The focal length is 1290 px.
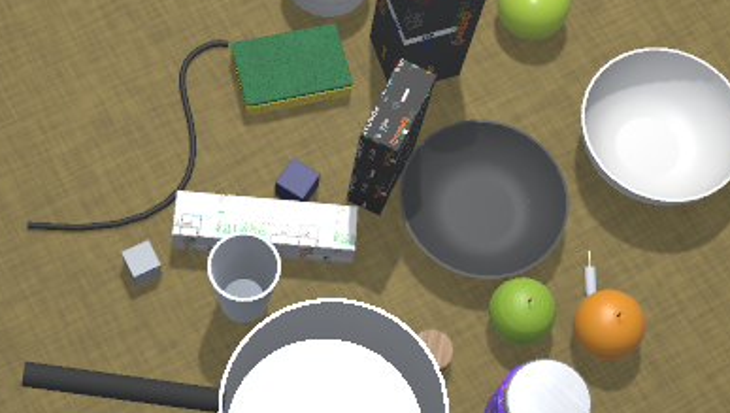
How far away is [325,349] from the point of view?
124.4cm

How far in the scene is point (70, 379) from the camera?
1075 millimetres

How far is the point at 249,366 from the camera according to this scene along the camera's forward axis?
1.211m

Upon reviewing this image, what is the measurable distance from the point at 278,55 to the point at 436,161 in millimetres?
195

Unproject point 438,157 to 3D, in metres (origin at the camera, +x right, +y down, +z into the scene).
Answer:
(0.074, -0.049, 1.317)

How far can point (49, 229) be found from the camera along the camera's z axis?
49.73 inches

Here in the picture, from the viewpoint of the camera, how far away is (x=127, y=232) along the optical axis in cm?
127.4

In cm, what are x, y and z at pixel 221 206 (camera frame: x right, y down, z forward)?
(-13.9, 0.0, 125.0)

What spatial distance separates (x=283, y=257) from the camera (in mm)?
1277

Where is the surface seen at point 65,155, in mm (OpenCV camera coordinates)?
(-302, -51, 1298)

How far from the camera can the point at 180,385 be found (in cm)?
110.1

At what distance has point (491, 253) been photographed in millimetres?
1296

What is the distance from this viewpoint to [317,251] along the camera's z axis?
4.122 feet
